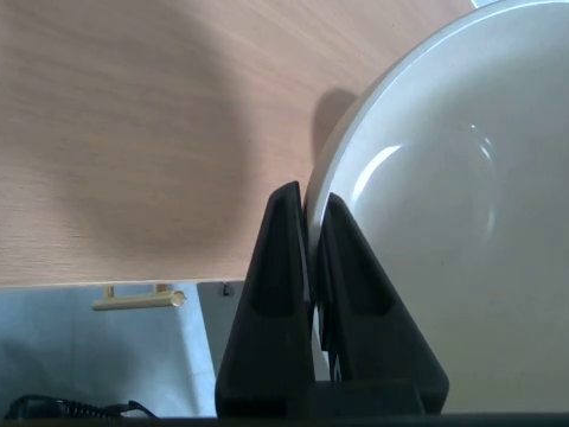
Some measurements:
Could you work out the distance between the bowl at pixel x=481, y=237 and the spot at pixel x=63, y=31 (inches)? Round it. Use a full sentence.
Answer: Taking depth into account, the bowl at pixel x=481, y=237 and the spot at pixel x=63, y=31 are 7 in apart.
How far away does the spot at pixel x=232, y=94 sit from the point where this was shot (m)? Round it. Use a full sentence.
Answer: From the viewpoint of this photo, the spot at pixel x=232, y=94 is 0.22 m away.
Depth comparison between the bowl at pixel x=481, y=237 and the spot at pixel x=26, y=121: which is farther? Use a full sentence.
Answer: Between the bowl at pixel x=481, y=237 and the spot at pixel x=26, y=121, the object deeper in the scene is the bowl at pixel x=481, y=237.
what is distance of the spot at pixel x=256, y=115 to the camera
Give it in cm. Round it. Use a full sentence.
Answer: From the viewpoint of this photo, the spot at pixel x=256, y=115 is 23 cm away.
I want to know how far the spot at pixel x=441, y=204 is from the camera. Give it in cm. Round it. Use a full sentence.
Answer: The spot at pixel x=441, y=204 lies at roughly 15 cm from the camera.
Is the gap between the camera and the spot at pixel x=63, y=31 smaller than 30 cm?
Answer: yes
